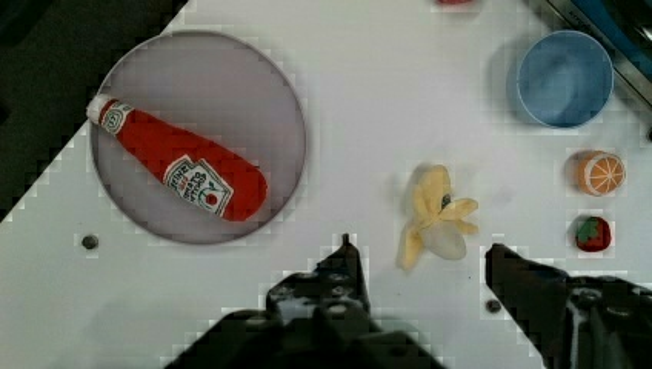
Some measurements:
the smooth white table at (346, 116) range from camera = 54.5 centimeters
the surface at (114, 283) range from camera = 54.1 centimeters
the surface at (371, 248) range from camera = 54.3 centimeters
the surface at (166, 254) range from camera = 54.1 centimeters
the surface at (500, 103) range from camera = 55.5 centimeters
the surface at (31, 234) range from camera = 53.9 centimeters
